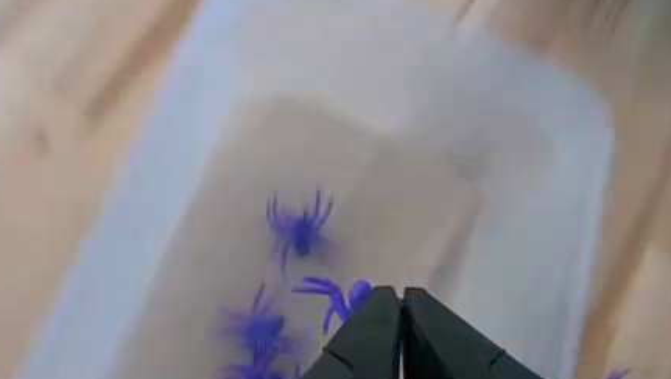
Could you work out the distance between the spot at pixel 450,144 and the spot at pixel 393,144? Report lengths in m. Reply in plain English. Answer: Roughly 0.027m in a straight line.
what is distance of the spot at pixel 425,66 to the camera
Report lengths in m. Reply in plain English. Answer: 0.227m or so.
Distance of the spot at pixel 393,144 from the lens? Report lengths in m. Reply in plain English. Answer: 0.211m or so.
